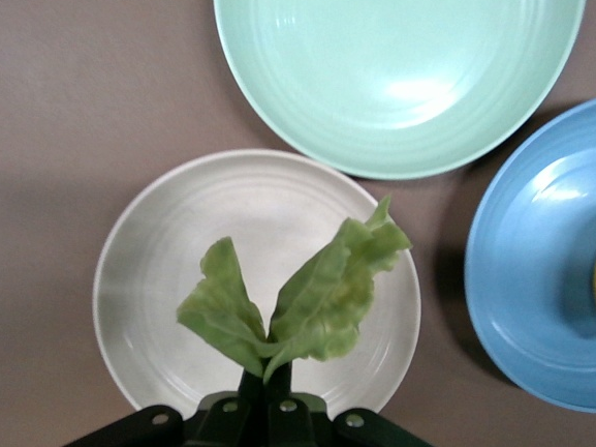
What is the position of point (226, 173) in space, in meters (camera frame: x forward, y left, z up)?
(0.234, 0.041, 0.029)

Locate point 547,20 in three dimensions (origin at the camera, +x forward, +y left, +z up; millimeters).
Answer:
(216, -132, 108)

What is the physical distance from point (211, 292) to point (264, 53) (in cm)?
14.3

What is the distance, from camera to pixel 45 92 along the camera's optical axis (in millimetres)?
240

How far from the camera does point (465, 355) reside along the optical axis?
10.49 inches

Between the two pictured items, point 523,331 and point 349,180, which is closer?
point 349,180

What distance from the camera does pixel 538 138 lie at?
221mm

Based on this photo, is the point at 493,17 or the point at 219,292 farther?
the point at 493,17

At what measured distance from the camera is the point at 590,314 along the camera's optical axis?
257 mm

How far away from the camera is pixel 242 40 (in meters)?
0.218

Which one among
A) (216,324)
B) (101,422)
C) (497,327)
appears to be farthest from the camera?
(101,422)

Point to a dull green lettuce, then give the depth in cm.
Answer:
(296,300), 14.3 cm

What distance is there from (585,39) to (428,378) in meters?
0.229

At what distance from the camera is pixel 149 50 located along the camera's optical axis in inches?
9.35

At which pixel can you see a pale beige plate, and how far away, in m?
(157, 286), 0.248 m

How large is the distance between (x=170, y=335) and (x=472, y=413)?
0.212 meters

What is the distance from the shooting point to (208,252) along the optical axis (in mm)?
153

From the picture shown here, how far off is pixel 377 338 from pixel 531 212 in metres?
0.122

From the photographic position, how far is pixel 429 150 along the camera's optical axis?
22.8 centimetres
